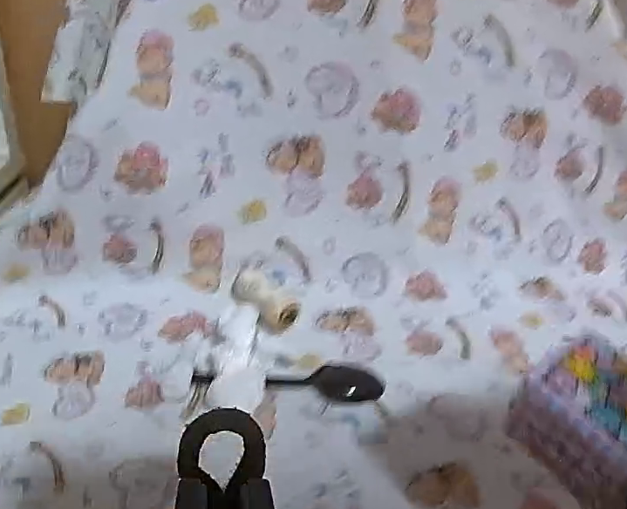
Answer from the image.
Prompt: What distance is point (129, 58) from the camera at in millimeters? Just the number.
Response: 287

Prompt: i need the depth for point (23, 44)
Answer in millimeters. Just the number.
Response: 507

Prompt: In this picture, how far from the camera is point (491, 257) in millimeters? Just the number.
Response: 393

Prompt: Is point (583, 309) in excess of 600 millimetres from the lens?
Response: No

